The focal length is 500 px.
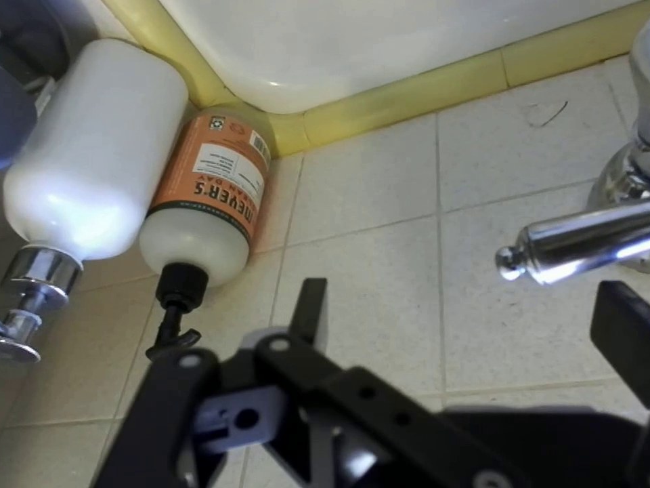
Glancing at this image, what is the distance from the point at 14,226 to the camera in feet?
0.926

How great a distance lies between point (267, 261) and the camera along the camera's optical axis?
344mm

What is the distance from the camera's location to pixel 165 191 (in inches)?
12.51

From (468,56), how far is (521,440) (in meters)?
0.303

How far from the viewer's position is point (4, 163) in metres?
0.244

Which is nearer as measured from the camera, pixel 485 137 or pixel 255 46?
pixel 485 137

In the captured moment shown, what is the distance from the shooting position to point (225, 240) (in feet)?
1.026

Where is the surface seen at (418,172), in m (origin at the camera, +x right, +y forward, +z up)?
(0.062, 0.324, 0.047)

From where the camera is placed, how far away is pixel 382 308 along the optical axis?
0.278 meters

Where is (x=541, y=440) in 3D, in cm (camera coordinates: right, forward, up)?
(3.8, 8.5, -3.5)

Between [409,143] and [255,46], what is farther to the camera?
[255,46]

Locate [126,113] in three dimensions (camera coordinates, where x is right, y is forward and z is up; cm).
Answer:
(-11.6, 30.5, 7.7)

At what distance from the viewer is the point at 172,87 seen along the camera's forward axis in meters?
0.339

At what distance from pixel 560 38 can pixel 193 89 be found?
0.251 m

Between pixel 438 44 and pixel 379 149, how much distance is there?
8.1cm

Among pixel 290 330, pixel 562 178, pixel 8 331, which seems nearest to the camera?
pixel 290 330

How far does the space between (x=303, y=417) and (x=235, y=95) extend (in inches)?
12.99

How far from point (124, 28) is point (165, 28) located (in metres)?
0.025

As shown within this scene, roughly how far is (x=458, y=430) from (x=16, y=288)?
25.1 centimetres

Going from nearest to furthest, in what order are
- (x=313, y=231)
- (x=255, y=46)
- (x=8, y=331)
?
(x=8, y=331), (x=313, y=231), (x=255, y=46)

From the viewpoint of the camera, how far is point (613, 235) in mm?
140

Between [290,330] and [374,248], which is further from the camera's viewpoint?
[374,248]

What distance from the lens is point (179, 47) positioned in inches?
13.63
